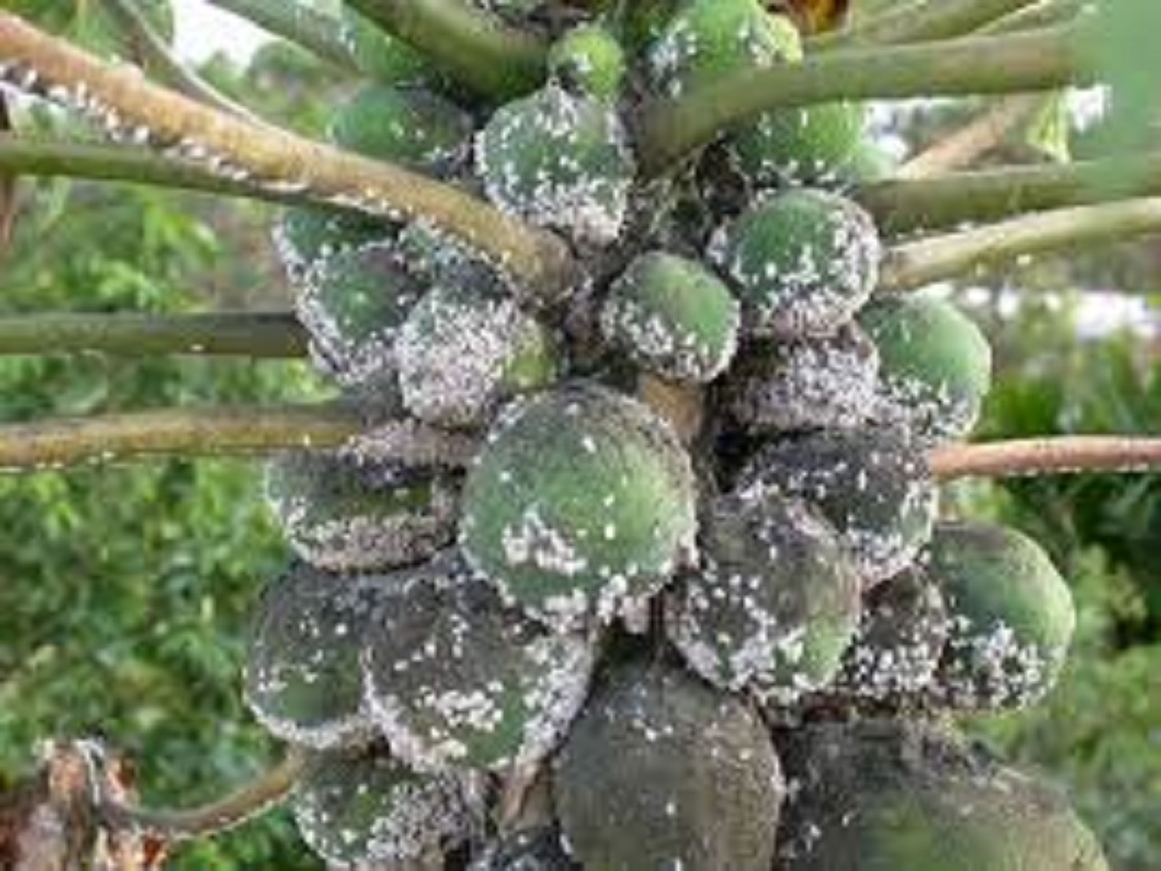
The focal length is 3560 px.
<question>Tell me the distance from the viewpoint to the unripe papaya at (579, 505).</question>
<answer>171.7 centimeters</answer>
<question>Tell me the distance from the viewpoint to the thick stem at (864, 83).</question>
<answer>163.6 centimeters</answer>
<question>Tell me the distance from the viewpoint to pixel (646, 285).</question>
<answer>179.5 centimeters</answer>
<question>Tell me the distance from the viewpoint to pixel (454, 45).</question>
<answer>184.3 centimeters</answer>
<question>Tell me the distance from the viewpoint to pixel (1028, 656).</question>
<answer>184.0 centimeters</answer>
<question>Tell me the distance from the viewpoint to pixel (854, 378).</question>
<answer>182.9 centimeters</answer>
